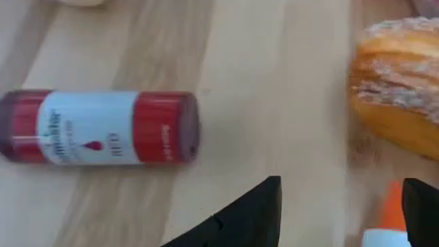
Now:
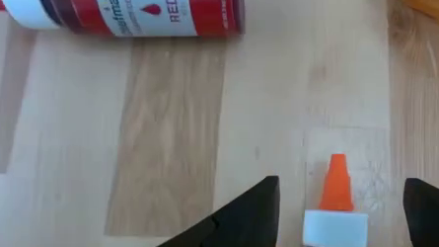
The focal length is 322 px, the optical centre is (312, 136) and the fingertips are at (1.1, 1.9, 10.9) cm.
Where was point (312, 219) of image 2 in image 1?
out of view
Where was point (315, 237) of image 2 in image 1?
out of view
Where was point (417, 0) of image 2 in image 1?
[375, 128]
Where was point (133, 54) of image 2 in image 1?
[80, 179]
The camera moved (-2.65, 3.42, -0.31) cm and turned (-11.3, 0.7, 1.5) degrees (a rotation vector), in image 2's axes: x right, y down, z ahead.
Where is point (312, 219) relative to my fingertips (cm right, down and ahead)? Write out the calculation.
In image 1: out of view, so can't triangulate
Depth ~ 12.5 cm
Right of the camera = (x - centre x) * depth / focal length = (312 - 312) * 12.5 / 322 = 0.0 cm
Down from the camera = (y - centre y) * depth / focal length = (219 - 136) * 12.5 / 322 = 3.2 cm
Offset = (right, down, depth) - fingertips = (0.0, 3.2, 12.5) - (1.1, 1.9, 10.9) = (-1.1, 1.3, 1.6) cm
Between the fingers? no
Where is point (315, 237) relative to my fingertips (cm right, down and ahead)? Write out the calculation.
In image 1: out of view, so can't triangulate
Depth ~ 12.2 cm
Right of the camera = (x - centre x) * depth / focal length = (315 - 312) * 12.2 / 322 = 0.1 cm
Down from the camera = (y - centre y) * depth / focal length = (237 - 136) * 12.2 / 322 = 3.8 cm
Offset = (right, down, depth) - fingertips = (0.1, 3.8, 12.2) - (1.1, 1.9, 10.9) = (-1.0, 1.9, 1.3) cm
Between the fingers? no
